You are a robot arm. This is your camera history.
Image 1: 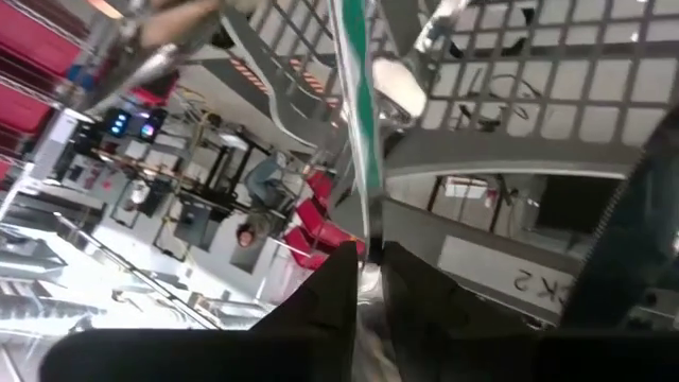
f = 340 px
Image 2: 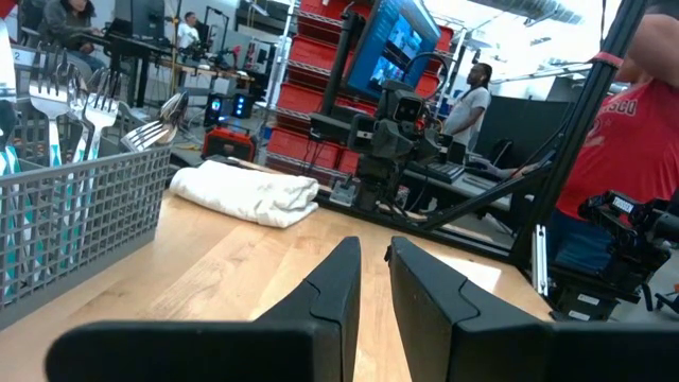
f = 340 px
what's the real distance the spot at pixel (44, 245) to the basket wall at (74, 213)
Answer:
0.1 ft.
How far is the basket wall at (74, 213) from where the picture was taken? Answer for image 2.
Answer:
1.0 ft.
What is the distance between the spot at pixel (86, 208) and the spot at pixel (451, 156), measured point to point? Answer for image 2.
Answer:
1.8 ft.
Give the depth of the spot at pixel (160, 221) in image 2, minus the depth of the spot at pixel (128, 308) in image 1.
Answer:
-12.1 ft.
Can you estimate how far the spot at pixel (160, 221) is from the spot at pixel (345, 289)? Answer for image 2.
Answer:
1.7 ft.
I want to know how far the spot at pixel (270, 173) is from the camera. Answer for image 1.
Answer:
13.1 ft.
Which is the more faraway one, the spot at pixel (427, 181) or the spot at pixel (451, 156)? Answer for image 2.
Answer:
The spot at pixel (427, 181).
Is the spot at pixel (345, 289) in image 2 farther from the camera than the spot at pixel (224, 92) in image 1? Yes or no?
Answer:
No.
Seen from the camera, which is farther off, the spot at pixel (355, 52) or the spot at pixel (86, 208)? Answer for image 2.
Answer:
The spot at pixel (355, 52).
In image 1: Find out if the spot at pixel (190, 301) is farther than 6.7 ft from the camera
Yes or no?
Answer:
Yes.
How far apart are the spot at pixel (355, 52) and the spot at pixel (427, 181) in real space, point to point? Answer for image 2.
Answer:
1.7 ft.
